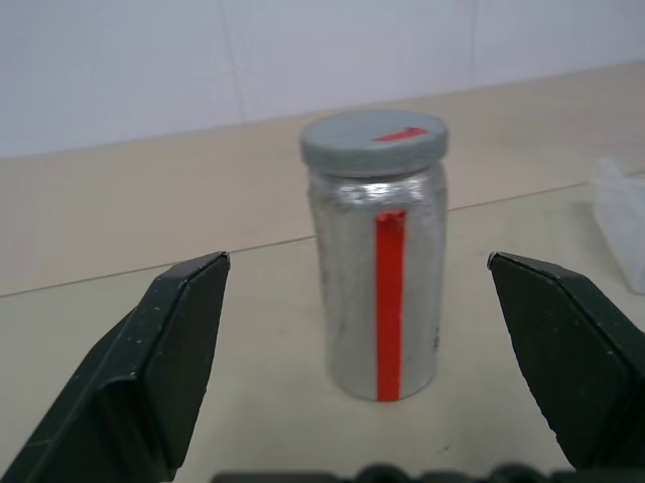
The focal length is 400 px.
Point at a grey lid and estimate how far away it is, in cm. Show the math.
Pixel: (359, 143)
Opposite edges: (300, 143), (446, 143)
Apparent span = 446 − 300 = 146 px
Real span ≈ 4.0 cm
Distance from the camera = focal length × real span / apparent span = 400 × 4.0 / 146 = 11.0 cm
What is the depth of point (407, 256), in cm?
12.5
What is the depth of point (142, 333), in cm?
6.3
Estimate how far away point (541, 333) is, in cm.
8.0
